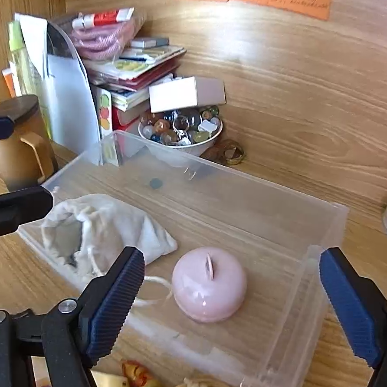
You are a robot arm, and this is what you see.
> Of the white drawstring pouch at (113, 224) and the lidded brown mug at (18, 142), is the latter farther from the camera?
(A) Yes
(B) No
A
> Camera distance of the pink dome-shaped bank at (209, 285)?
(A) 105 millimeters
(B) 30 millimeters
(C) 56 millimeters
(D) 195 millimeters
D
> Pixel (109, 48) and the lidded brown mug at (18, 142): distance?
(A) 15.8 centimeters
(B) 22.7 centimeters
A
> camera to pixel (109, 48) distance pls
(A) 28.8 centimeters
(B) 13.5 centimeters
A
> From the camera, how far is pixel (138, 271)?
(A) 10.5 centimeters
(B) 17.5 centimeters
A
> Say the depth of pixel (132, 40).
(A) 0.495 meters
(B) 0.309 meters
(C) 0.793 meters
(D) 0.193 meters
B
